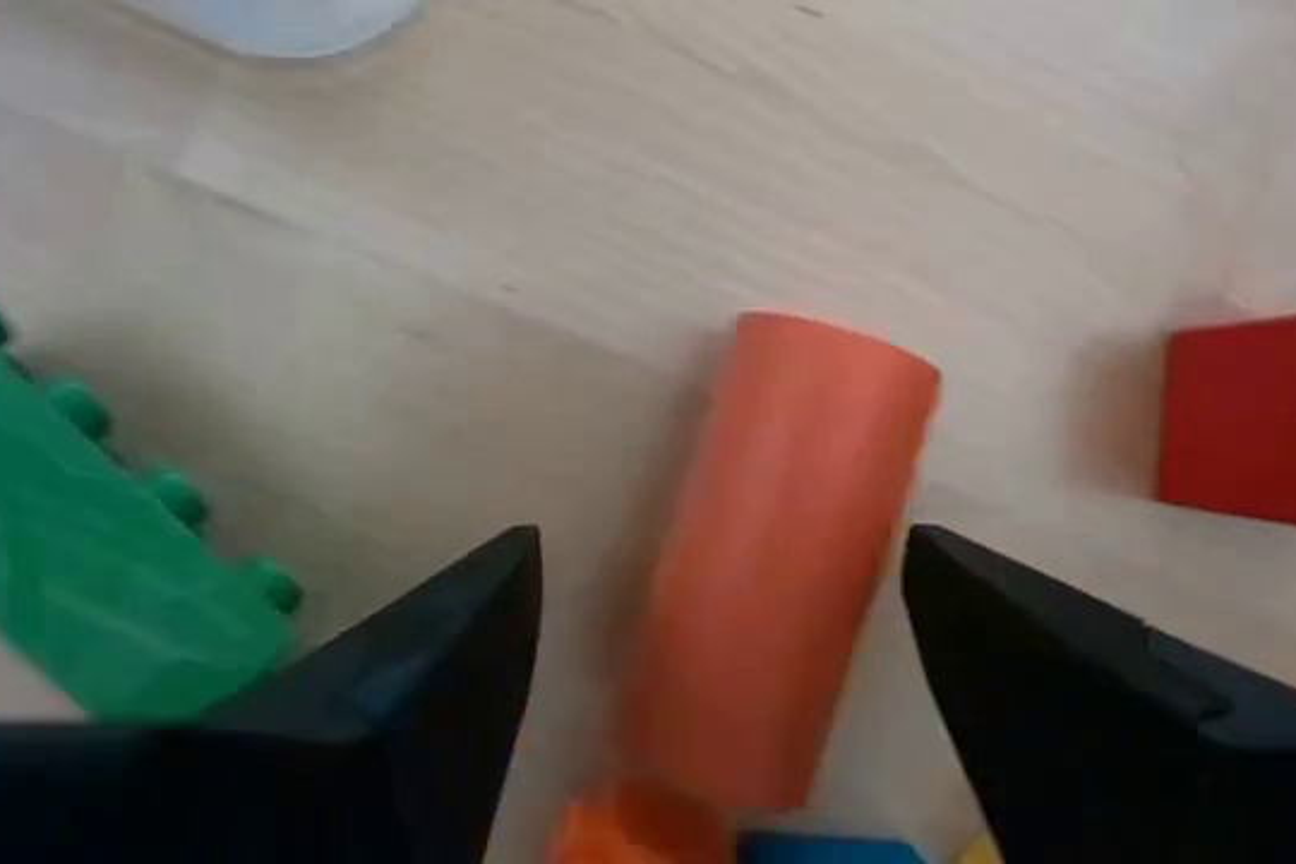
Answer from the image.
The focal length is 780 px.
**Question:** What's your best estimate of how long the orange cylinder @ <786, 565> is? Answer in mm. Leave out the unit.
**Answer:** 59

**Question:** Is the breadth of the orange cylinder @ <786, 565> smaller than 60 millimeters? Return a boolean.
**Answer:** True

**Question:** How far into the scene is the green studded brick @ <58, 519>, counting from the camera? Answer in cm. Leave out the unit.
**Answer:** 8.6

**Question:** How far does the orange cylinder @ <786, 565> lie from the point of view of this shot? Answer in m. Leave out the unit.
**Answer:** 0.095

